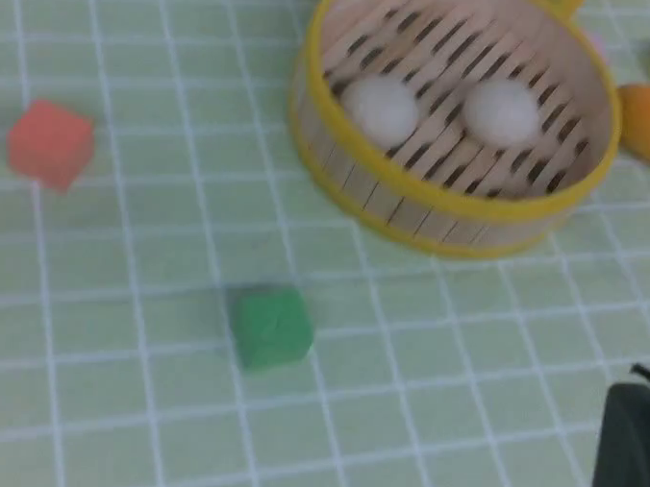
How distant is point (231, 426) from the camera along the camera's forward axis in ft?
1.58

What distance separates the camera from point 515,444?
0.53 metres

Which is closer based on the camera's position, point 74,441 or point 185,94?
point 74,441

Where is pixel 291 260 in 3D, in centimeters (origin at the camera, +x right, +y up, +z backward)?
(-2.1, -1.1, -54.5)

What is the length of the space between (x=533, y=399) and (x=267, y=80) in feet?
0.92

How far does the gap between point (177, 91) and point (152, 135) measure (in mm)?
41

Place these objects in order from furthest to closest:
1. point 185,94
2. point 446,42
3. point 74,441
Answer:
point 446,42 > point 185,94 > point 74,441

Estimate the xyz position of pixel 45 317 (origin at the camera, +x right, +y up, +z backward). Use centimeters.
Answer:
(-15.4, -4.1, -48.3)

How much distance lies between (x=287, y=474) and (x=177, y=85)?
0.27 m

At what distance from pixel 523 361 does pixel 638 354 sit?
90 mm

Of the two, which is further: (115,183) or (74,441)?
(115,183)

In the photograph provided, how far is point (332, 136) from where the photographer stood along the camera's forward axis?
537 millimetres

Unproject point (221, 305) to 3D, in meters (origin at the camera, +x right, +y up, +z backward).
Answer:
(-0.061, -0.037, -0.516)

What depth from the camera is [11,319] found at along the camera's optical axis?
477mm

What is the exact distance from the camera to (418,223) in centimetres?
54.5

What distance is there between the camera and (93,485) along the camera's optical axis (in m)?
0.45

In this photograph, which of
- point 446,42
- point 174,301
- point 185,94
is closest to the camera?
point 174,301

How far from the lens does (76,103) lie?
555 mm

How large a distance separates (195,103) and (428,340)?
0.720 feet

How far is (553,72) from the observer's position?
0.63m

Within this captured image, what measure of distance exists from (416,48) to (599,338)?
24.4 cm

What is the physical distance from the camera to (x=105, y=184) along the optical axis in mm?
532

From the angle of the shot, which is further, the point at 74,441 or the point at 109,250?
the point at 109,250
